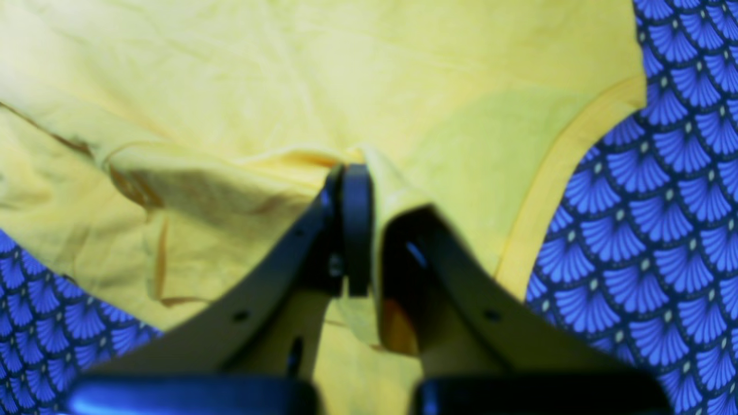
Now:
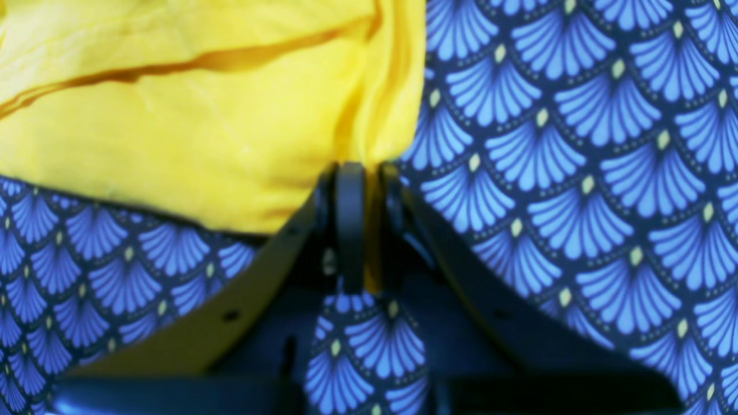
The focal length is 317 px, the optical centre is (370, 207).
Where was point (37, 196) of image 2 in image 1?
hidden
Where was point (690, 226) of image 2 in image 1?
out of view
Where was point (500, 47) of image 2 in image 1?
hidden
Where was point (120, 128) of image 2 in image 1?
hidden
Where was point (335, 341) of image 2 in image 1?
out of view
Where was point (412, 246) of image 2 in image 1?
on the gripper
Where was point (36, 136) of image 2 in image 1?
hidden
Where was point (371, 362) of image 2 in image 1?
out of view
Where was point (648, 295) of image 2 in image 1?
out of view
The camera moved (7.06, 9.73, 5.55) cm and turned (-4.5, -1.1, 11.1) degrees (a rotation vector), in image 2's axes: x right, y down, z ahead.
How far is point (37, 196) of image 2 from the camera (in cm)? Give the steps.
Match in image 1: hidden, so can't triangulate
Depth by eye ≈ 13.9 cm
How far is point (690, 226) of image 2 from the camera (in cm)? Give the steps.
Match in image 1: out of view, so can't triangulate
Depth by eye ≈ 10.4 cm
